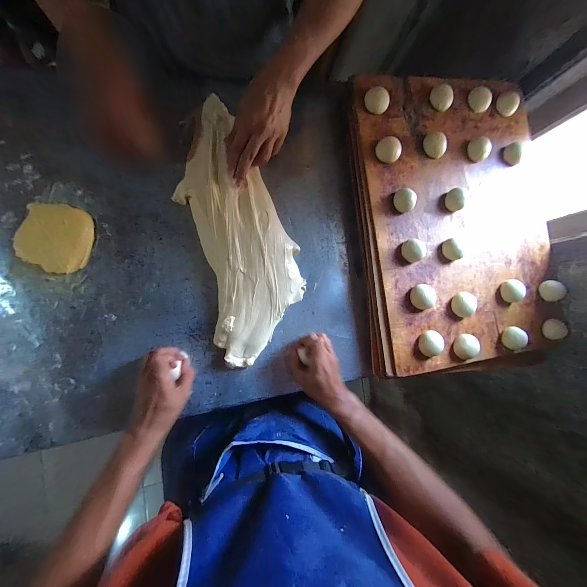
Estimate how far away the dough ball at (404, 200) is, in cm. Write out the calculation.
Opposite edges: (404, 187), (404, 213)
True span ≈ 5.0 cm
Span in pixels = 213 - 187 = 26 px
Focal length ≈ 250 px
Depth = focal length × true span / span in pixels = 250 × 5.0 / 26 = 48.1 cm
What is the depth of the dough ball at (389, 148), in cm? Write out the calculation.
Opposite edges: (388, 136), (388, 164)
True span ≈ 5.4 cm
Span in pixels = 164 - 136 = 28 px
Depth = focal length × true span / span in pixels = 250 × 5.4 / 28 = 48.2 cm
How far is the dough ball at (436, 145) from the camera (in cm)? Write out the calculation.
Opposite edges: (434, 131), (434, 159)
True span ≈ 5.5 cm
Span in pixels = 159 - 131 = 28 px
Depth = focal length × true span / span in pixels = 250 × 5.5 / 28 = 49.1 cm
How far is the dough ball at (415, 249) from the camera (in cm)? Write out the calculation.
Opposite edges: (400, 251), (426, 251)
True span ≈ 5.1 cm
Span in pixels = 426 - 400 = 26 px
Depth = focal length × true span / span in pixels = 250 × 5.1 / 26 = 49.0 cm
